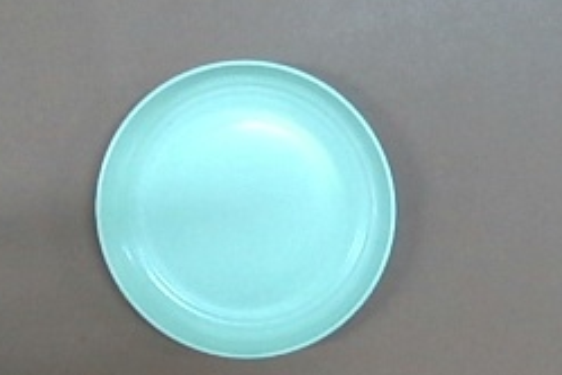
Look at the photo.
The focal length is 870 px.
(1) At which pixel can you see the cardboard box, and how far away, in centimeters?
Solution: No cardboard box in view, so I can't say.
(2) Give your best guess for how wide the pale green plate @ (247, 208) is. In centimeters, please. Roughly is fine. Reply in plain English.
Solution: Looks like 20 cm.
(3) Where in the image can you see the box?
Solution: I can't tell, because I don't see any box.
